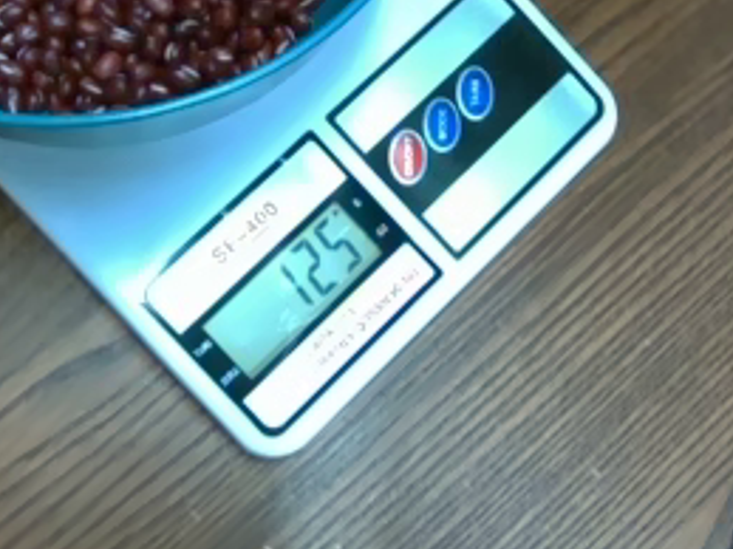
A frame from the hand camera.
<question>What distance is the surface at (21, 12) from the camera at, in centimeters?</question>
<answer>22.5 cm</answer>
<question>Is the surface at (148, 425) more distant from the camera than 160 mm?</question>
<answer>yes</answer>
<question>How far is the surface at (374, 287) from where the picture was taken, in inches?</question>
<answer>10.3 in</answer>
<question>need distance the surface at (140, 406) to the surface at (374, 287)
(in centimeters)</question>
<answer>7.6 cm</answer>
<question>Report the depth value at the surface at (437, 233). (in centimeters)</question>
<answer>26.9 cm</answer>
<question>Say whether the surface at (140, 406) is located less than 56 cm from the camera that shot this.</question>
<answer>yes</answer>
